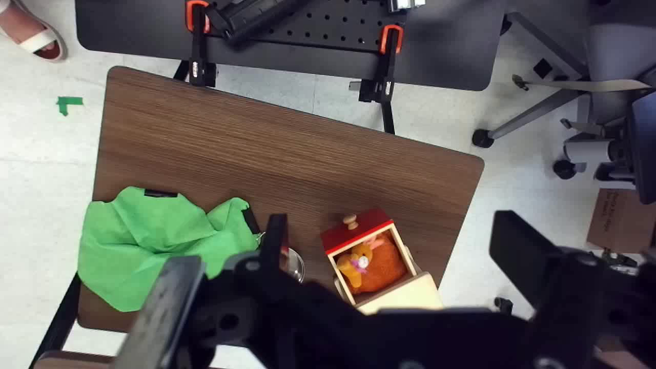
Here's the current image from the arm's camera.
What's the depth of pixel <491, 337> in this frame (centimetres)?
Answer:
9 centimetres
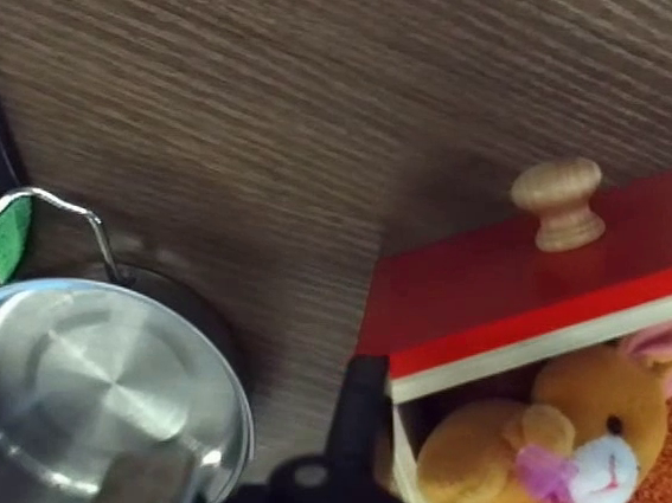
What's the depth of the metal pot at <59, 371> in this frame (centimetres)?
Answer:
31 centimetres
